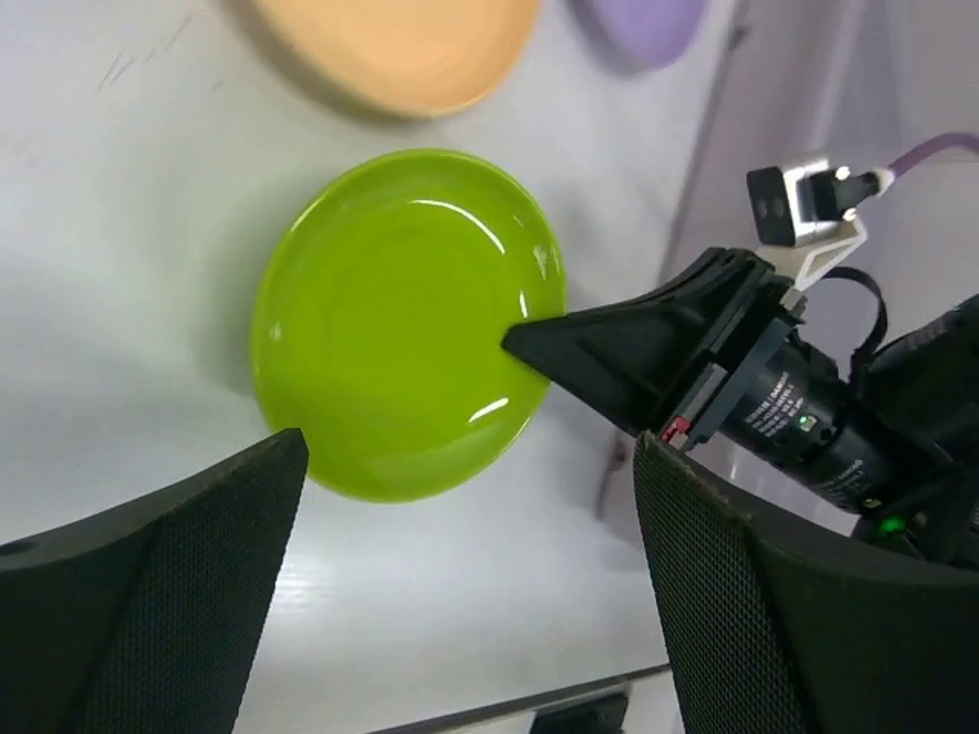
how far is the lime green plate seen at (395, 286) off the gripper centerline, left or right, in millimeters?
34 left
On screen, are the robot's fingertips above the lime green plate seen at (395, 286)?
no
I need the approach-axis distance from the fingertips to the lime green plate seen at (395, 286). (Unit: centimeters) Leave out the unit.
10.4
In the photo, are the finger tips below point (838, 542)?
no
